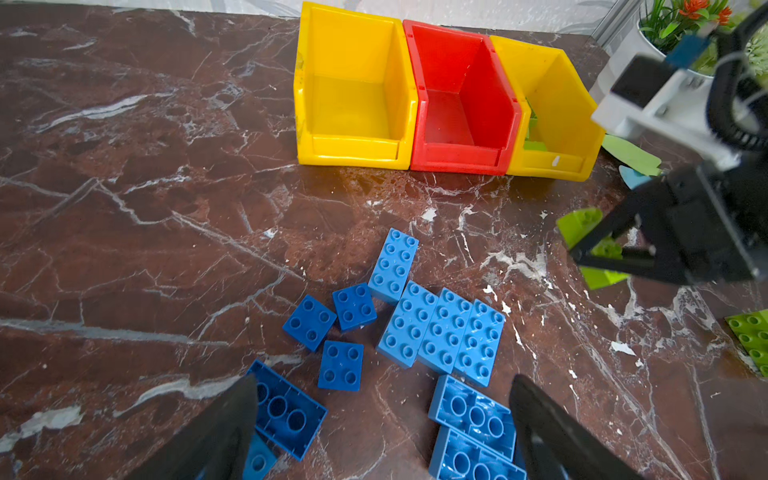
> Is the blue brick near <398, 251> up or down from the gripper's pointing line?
down
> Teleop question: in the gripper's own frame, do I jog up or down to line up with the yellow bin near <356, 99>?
up
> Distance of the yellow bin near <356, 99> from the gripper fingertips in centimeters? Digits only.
36.2
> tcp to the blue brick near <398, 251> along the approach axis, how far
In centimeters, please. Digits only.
17.0
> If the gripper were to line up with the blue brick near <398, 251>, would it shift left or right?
right
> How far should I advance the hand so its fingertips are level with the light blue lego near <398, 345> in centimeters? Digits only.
10.3
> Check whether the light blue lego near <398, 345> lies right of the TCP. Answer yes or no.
Yes.
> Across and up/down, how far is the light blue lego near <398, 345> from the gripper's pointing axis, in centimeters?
right by 1.5 and down by 8.9
